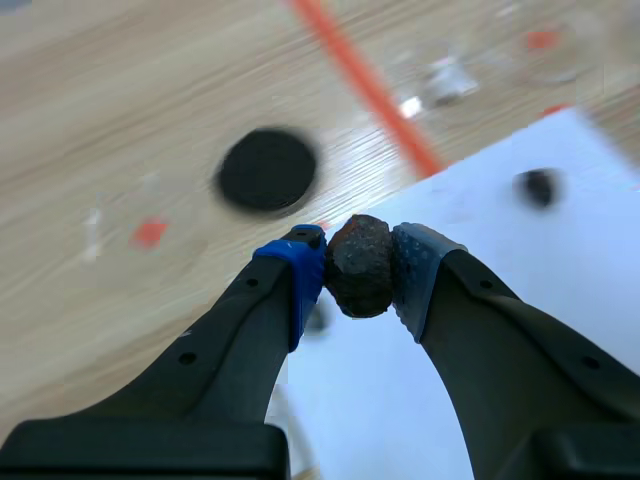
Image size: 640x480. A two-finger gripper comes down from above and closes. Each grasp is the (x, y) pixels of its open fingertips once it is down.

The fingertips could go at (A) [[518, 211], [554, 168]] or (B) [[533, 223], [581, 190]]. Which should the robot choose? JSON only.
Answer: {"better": "A", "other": "slips"}

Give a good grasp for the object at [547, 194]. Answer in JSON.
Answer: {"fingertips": [[520, 205], [554, 173]]}

